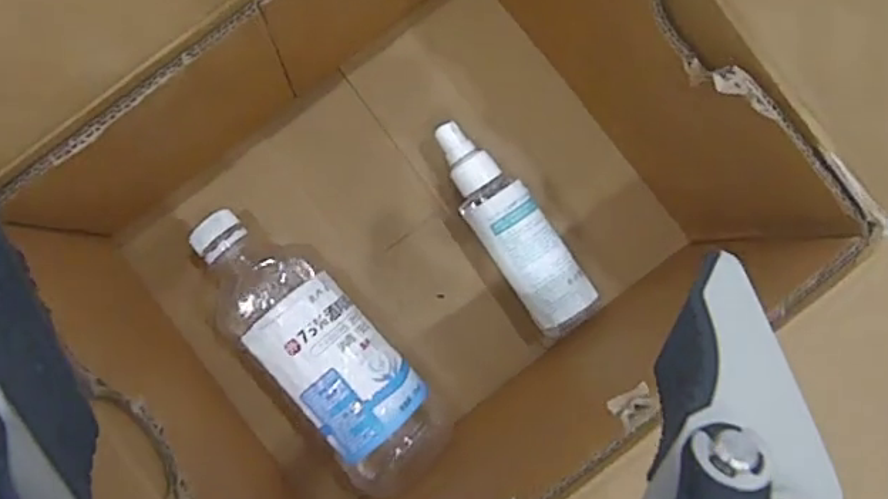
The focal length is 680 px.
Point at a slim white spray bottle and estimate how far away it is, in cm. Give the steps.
Pixel: (521, 229)
Opposite edges: (441, 124), (577, 322)
Span in pixels = sqrt((577 - 441)^2 + (322 - 124)^2) = 240 px
True span: about 14.0 cm
Distance = focal length * true span / span in pixels = 680 * 14.0 / 240 = 39.7 cm
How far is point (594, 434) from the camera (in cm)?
28.5
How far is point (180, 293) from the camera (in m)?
0.420
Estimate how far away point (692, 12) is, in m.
0.290
